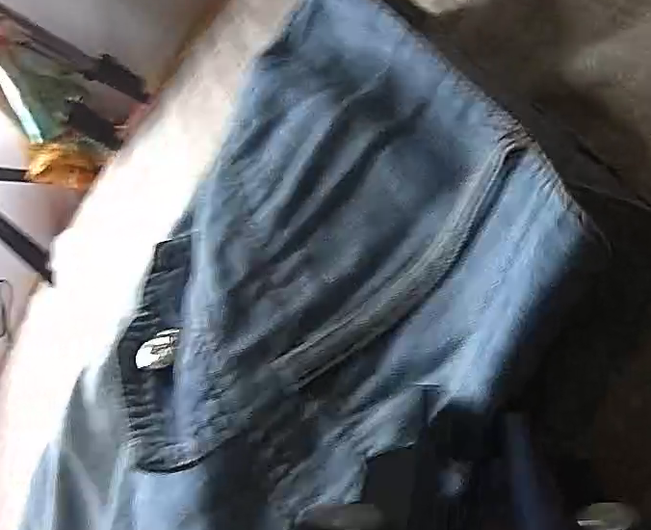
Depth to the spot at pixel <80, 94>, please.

57 centimeters

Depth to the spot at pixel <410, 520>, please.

8 centimeters

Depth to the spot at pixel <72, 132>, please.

56 centimeters

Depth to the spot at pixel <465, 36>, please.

23 centimeters

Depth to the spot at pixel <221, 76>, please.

43 centimeters

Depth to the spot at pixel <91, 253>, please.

50 centimeters

